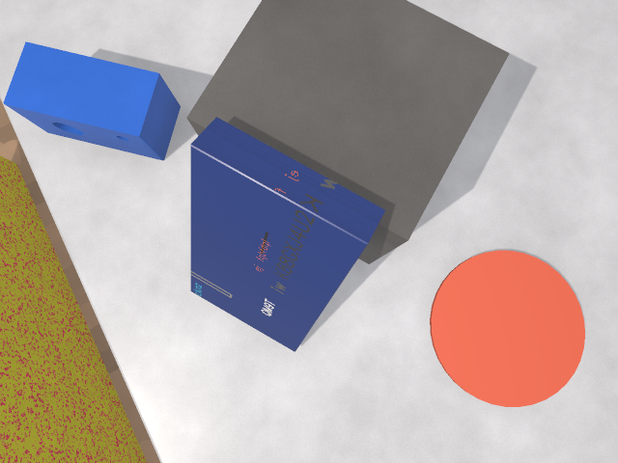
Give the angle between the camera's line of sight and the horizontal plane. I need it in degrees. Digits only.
81

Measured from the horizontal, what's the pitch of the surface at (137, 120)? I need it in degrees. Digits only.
0

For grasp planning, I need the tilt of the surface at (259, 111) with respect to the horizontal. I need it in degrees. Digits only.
0

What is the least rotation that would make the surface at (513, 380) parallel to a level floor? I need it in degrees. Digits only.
0

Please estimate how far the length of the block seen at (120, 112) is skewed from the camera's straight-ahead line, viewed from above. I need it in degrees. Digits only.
78

